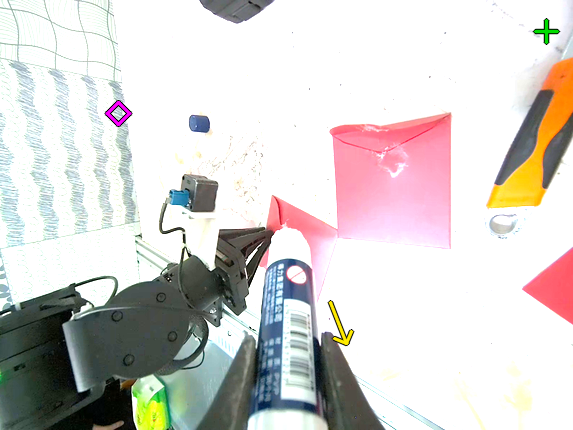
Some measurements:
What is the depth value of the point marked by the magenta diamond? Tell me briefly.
62.0 centimeters, roughly.
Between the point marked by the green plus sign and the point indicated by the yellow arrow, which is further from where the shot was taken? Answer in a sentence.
I think the point indicated by the yellow arrow.
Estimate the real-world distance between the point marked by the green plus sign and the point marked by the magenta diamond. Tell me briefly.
~77.8 centimeters
